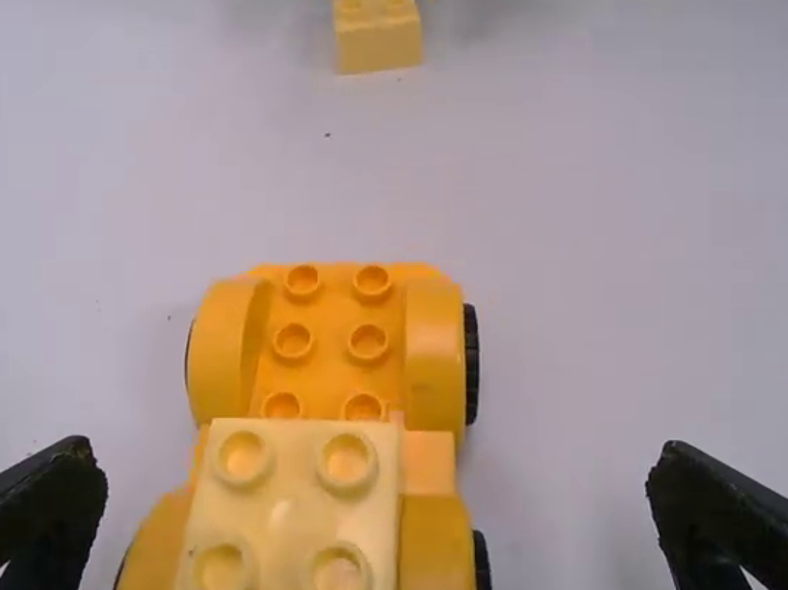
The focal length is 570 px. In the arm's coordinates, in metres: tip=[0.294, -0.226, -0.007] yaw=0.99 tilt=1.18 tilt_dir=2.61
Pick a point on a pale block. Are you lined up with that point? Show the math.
Pale block: at (305, 514)
Spot straight below the gripper: (373, 471)
Offset right in the image ≈ -0.010 m
Offset up in the image ≈ -0.009 m
Image right, in the arm's axes = (cos(yaw), sin(yaw)) = (cos(0.99), sin(0.99)) = (0.549, 0.836)
Image up, in the arm's axes = (-sin(yaw), cos(yaw)) = (-0.836, 0.549)
Move = offset right × image right + offset up × image up = -0.010 × (0.549, 0.836) + (-0.009) × (-0.836, 0.549) = (0.002, -0.013) m
Target = tip + move = (0.294, -0.226) + (0.002, -0.013) = (0.296, -0.239) m
Length of the move = √(0.002² + (-0.013)²) = 0.013 m
Lined up (within 0.02 m)? 0.013 < 0.02, so yes
